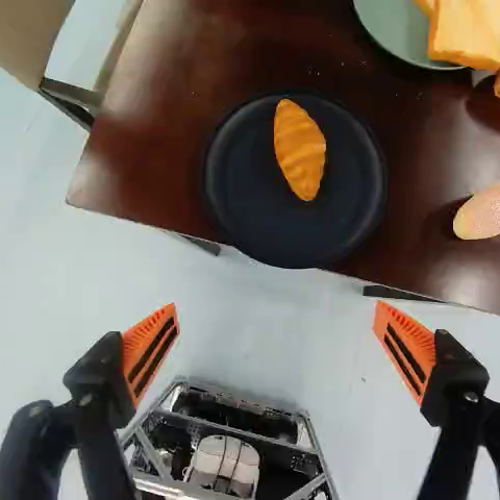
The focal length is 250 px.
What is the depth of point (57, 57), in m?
1.020
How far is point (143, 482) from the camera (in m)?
0.480
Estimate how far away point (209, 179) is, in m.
0.332
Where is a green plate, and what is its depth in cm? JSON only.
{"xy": [385, 29], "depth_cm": 37.7}
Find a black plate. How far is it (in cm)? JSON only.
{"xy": [240, 214], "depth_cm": 33.6}
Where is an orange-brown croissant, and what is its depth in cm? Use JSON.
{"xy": [299, 151], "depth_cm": 30.4}
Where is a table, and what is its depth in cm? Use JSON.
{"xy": [156, 136], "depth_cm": 34.9}
